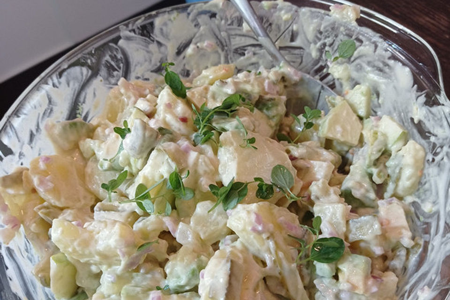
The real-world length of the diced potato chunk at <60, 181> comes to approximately four centimetres.
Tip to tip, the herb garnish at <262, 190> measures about four centimetres.
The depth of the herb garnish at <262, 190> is thirty-two centimetres.
